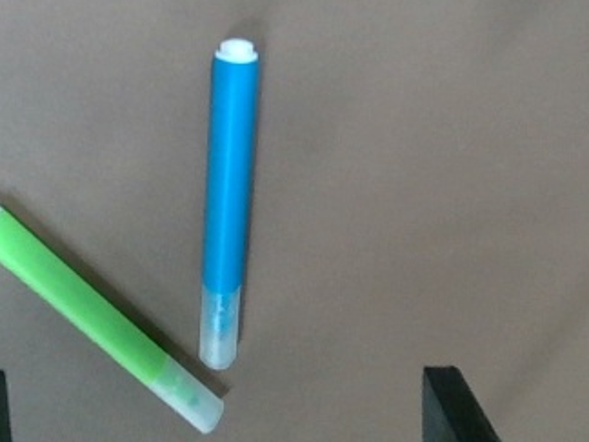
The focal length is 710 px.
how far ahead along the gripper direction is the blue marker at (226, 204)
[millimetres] 104 mm
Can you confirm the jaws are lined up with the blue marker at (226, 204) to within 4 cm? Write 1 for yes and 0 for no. 1
